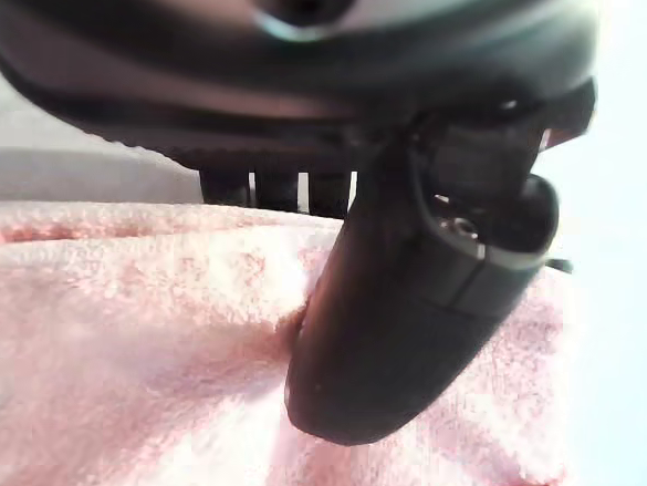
### Is the point at (x=514, y=347) nearer than 80 mm to the camera or not? True or false?
false

### Which is closer to where the photo was taken from, the point at (x=540, y=390) or the point at (x=396, y=343)?
the point at (x=396, y=343)

### From where this photo was taken, how far away is the point at (x=50, y=323) in mm?
96 mm

### In this picture, how far from the camera is the point at (x=524, y=395) in mm?
118 mm

### Say how far the point at (x=50, y=323) is from the point at (x=396, y=343). (Unit: mm)
101 mm

